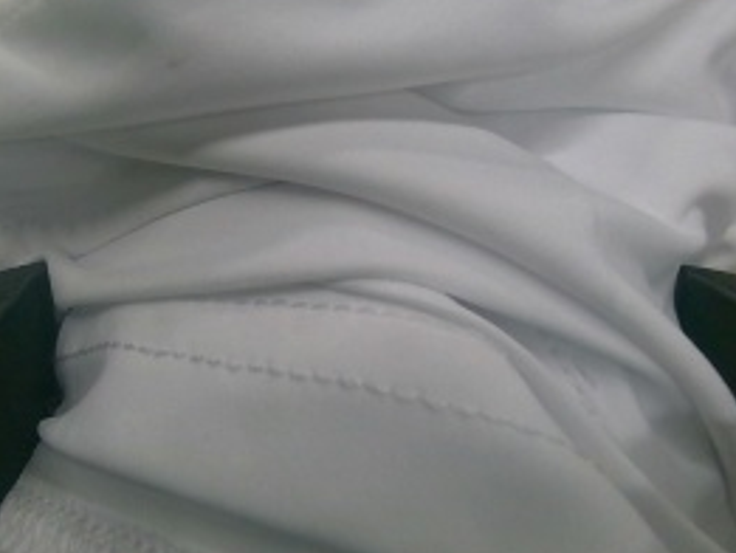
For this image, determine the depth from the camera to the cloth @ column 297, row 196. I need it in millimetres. approx. 68 mm
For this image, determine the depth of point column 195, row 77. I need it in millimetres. approx. 61 mm
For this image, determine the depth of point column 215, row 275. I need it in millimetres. approx. 66 mm
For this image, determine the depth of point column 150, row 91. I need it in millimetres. approx. 62 mm
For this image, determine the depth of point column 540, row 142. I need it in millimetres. approx. 77 mm
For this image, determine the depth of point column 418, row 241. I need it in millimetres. approx. 66 mm
